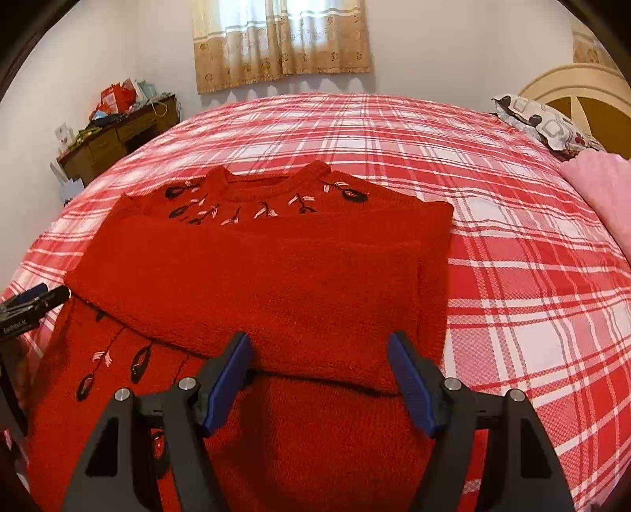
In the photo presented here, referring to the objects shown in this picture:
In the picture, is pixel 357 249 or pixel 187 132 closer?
pixel 357 249

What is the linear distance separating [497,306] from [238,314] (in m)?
0.179

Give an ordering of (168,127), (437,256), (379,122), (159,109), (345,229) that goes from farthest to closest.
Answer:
(168,127) → (159,109) → (379,122) → (345,229) → (437,256)

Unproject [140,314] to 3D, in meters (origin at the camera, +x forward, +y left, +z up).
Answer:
(0.141, 0.129, -0.031)

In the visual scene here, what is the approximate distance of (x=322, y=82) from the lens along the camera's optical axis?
1486 millimetres

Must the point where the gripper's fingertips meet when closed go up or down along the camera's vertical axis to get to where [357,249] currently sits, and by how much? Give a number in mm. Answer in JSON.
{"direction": "up", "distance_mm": 51}

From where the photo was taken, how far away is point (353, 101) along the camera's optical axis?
2.367 feet

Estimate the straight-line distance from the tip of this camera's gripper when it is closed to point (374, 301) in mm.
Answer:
36

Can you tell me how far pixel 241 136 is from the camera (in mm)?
453

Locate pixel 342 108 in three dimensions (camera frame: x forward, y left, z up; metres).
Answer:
(0.604, -0.074, 0.490)

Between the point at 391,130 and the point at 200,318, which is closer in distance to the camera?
the point at 200,318

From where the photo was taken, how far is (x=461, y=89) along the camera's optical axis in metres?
1.248

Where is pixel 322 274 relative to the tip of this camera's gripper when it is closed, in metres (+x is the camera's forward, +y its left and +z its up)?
(0.020, -0.002, 0.035)

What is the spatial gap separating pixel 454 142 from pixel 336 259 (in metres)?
0.411

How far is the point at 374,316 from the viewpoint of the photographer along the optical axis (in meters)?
0.127

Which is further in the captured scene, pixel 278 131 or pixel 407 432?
pixel 278 131

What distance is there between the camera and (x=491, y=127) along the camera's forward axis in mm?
532

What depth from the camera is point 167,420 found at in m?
0.051

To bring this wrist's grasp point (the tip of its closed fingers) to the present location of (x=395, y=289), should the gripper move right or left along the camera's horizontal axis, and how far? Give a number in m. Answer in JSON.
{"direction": "right", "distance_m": 0.044}

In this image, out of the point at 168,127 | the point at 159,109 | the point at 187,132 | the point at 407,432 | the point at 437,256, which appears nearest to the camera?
the point at 407,432

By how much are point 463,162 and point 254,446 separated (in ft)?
1.378

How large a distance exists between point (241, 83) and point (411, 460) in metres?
2.264

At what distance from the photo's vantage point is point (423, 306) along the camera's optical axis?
131 millimetres

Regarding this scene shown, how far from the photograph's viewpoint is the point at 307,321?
13.0 centimetres

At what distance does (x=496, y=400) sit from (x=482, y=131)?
713 mm

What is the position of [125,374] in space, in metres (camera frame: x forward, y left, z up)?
(0.118, 0.134, -0.072)

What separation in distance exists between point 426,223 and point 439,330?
0.091 m
